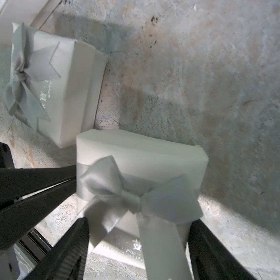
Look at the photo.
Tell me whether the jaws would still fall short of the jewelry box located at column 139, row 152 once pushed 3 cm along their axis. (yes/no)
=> No.
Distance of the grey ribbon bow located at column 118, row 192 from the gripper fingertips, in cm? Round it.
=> 2 cm, roughly.
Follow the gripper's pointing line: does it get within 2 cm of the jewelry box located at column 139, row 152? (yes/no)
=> No.
